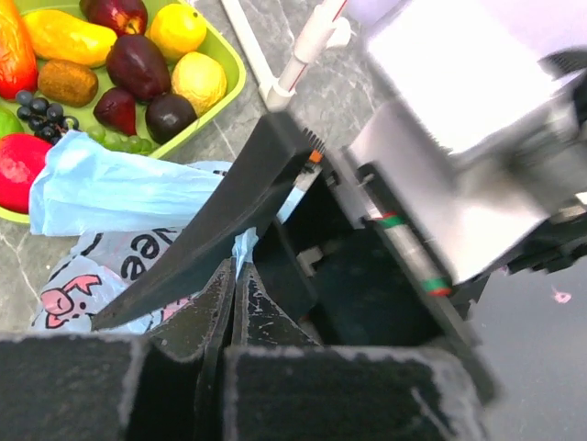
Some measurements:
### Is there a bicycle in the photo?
No, there isn't.

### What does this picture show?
A black robotic gripper is held over a grey marbled surface, near some light blue and printed fabric and a container of colourful fruit.

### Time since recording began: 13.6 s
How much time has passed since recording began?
13.6 seconds have passed since recording began.

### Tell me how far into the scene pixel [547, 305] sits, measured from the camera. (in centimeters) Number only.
65.2

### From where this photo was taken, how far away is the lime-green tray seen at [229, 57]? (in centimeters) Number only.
51.8

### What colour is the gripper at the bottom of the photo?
The gripper is black.

